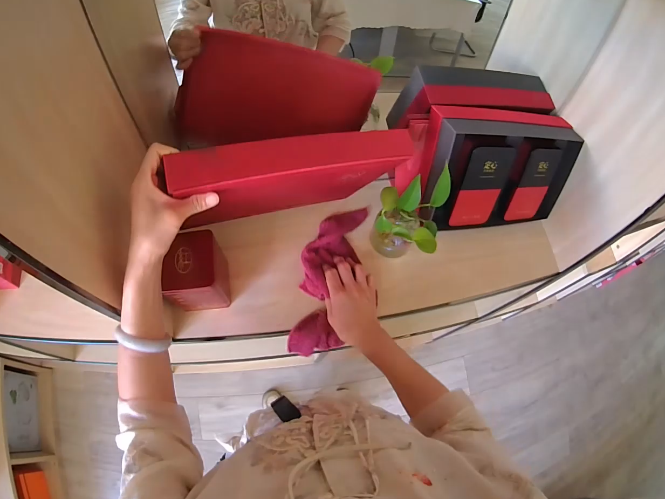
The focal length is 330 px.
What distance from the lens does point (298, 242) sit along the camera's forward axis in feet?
2.023

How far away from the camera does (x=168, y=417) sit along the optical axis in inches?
12.40

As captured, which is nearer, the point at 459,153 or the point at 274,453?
the point at 274,453

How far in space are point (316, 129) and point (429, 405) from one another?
1.631 feet

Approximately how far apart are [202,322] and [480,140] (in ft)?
1.825

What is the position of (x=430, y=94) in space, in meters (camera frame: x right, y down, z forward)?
(0.170, -0.255, 0.497)

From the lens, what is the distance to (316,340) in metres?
0.529

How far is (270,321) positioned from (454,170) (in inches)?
15.92

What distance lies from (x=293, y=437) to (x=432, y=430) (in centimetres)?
22.2

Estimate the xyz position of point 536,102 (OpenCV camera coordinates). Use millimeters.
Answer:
(431, -289, 542)

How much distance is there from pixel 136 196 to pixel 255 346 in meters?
1.006

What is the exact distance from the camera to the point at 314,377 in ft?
4.405

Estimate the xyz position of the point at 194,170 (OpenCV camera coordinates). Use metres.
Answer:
(-0.141, -0.081, 0.314)

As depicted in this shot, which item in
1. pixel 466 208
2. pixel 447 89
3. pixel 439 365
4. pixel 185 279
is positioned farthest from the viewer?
pixel 439 365

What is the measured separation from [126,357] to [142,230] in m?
0.149

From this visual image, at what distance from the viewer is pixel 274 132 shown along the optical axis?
0.582 metres

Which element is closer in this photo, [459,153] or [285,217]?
[459,153]

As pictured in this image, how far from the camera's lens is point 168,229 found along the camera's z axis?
31.0 centimetres

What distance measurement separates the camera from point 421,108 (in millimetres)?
514

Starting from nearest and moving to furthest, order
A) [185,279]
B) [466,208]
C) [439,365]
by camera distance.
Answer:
[185,279] < [466,208] < [439,365]

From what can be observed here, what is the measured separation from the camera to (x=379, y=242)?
60.7 centimetres

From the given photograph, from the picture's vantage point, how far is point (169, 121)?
561 mm

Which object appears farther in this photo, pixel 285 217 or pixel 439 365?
pixel 439 365
